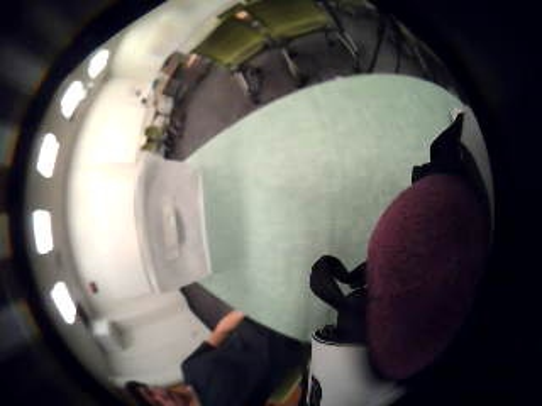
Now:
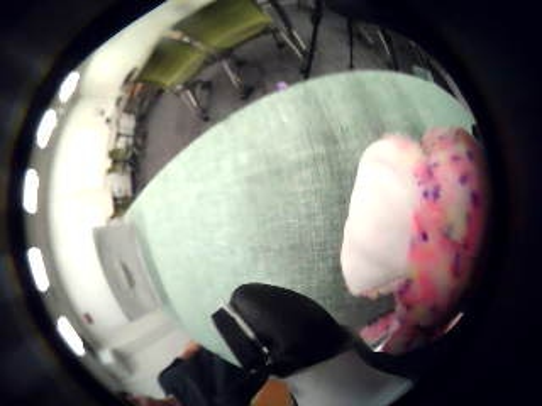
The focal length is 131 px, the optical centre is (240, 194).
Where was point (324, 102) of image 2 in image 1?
moved
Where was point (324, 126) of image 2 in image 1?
moved
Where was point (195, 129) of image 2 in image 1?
[245, 110]
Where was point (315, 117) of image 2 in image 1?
moved
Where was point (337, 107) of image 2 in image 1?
moved
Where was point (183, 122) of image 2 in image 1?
[230, 105]
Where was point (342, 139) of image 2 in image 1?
moved
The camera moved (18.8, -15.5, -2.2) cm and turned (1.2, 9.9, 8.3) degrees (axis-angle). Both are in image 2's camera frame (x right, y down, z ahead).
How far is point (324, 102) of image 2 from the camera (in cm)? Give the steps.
Match in image 1: it moved, so can't triangulate
Depth ≈ 6.5 cm
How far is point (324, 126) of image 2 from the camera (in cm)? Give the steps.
Match in image 1: it moved, so can't triangulate
Depth ≈ 6.9 cm
